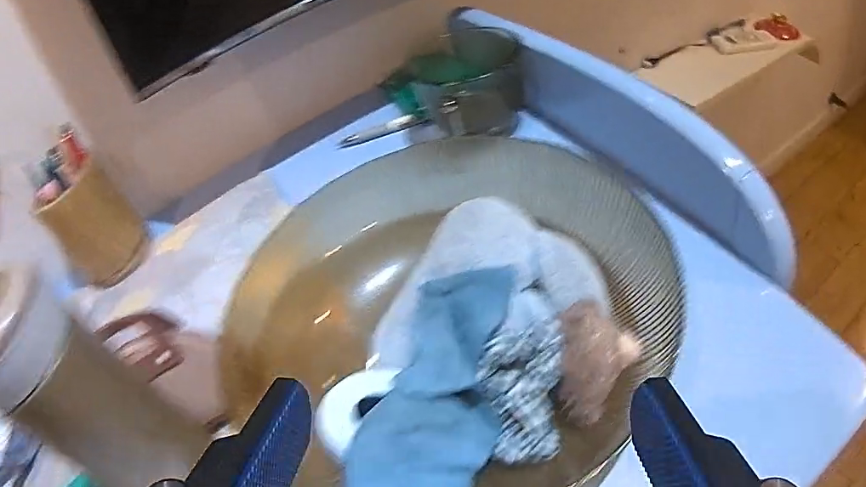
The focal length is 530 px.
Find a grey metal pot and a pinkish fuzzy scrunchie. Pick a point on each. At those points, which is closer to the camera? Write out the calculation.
Grey metal pot: pixel (479, 84), depth: about 41.4 cm
Pinkish fuzzy scrunchie: pixel (589, 360), depth: about 25.9 cm
Depths: 25.9 < 41.4
Closer to the camera: pinkish fuzzy scrunchie
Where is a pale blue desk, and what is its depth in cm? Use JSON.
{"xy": [802, 352], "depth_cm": 27.8}
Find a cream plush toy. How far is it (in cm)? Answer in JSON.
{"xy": [487, 241], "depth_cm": 32.1}
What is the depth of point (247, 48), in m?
0.49
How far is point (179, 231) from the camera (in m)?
0.48
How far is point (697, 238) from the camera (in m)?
0.36
